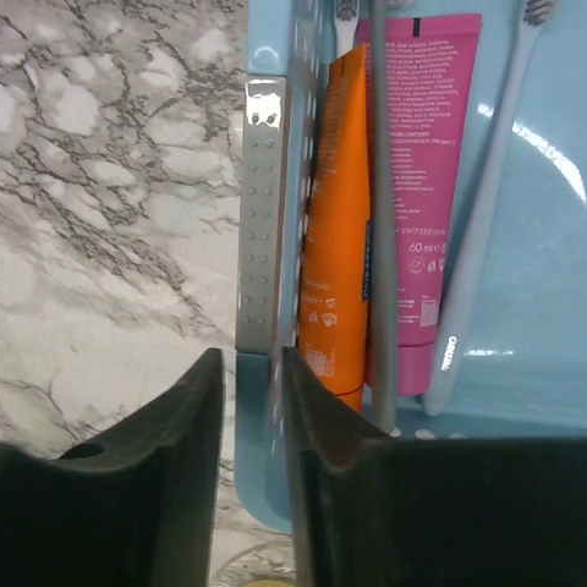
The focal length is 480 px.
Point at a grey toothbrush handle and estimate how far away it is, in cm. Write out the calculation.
Position in the image: (467, 272)
Edge pixels: (433, 414), (523, 26)
Apparent size = sqrt((523 - 433)**2 + (414 - 26)**2) = 398 px
Physical size ~ 16.4 cm
Depth = focal length * physical size / apparent size = 480 * 16.4 / 398 = 19.8 cm
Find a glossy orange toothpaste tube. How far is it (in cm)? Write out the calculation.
Position in the image: (334, 280)
Edge pixels: (309, 225), (370, 228)
Apparent size = sqrt((370 - 309)**2 + (228 - 225)**2) = 61 px
Physical size ~ 2.2 cm
Depth = focal length * physical size / apparent size = 480 * 2.2 / 61 = 17.3 cm
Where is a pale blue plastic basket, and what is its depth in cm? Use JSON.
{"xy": [563, 347], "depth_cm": 21.4}
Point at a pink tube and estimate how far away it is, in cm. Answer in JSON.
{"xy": [432, 49], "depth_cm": 18.2}
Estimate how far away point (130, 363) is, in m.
0.249
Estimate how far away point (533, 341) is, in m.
0.215
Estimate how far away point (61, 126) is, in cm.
21.9
